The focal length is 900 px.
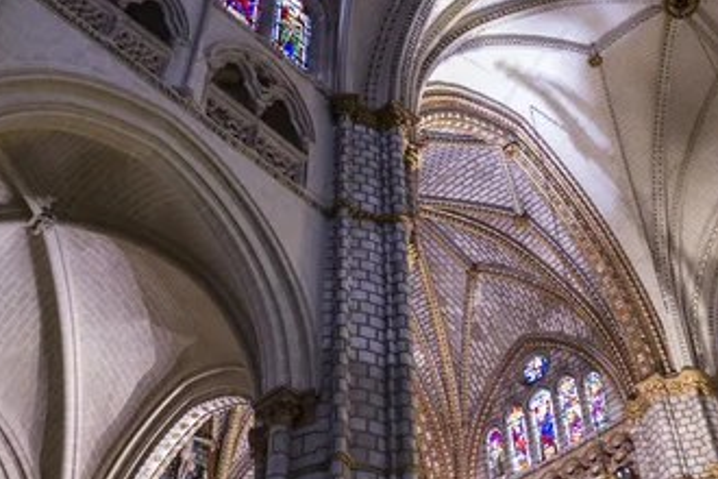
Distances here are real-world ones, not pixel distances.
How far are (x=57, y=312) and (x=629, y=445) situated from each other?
33.0 feet

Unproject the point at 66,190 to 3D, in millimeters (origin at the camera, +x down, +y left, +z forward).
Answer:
(-524, 3057, 9691)

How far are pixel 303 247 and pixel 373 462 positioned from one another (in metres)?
2.33

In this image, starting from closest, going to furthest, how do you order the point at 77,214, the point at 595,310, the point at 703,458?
the point at 77,214 < the point at 703,458 < the point at 595,310

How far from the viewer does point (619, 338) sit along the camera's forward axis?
1605cm

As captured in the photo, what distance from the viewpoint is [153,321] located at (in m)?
11.2

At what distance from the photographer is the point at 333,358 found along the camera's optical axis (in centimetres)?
799

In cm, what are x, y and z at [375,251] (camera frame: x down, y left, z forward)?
(12, -17, 911)

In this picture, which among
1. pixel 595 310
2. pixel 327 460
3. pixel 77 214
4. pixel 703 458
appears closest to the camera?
pixel 327 460

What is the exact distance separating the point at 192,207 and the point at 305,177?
143cm

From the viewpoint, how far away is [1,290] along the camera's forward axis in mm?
10601

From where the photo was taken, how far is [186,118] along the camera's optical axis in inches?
333

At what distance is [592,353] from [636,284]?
2129 mm

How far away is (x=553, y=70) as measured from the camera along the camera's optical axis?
1535cm

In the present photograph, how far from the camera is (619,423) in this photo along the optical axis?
52.8 feet

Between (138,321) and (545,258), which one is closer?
(138,321)

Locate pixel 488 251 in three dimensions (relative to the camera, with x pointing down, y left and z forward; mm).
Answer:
(242, -2654, 18285)

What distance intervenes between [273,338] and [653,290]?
32.6 ft

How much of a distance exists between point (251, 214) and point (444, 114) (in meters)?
6.91

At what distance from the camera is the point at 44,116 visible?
7.44 m

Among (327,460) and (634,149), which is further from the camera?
(634,149)

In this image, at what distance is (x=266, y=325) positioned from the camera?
830 cm

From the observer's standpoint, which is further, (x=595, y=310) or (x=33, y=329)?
(x=595, y=310)
